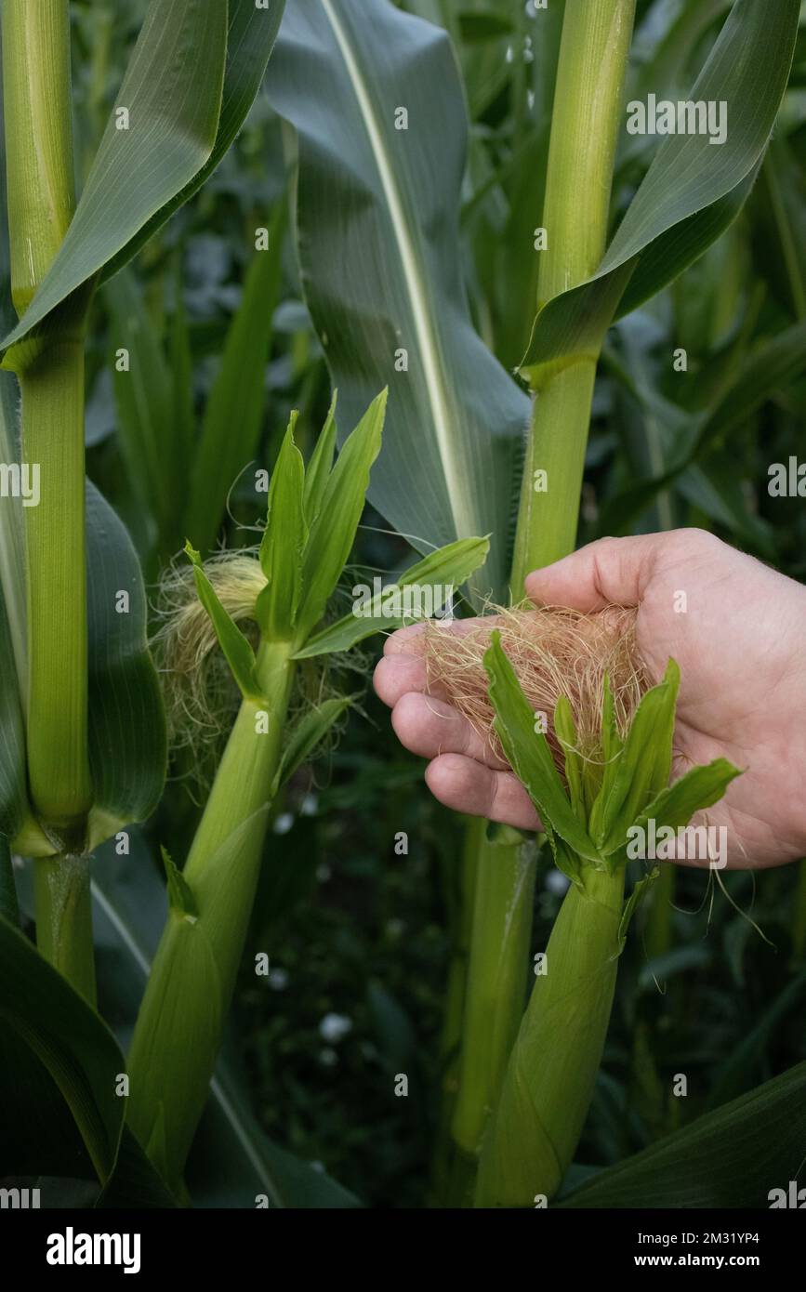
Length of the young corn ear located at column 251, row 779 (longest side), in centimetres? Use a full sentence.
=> The maximum extent of the young corn ear located at column 251, row 779 is roughly 23.5 cm.
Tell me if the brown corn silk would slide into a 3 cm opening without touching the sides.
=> no
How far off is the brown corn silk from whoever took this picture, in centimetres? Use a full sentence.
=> In this image, the depth of the brown corn silk is roughly 52.5 cm.
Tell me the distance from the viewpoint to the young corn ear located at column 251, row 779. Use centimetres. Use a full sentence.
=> Relative to the camera, the young corn ear located at column 251, row 779 sits at a depth of 48.7 cm.
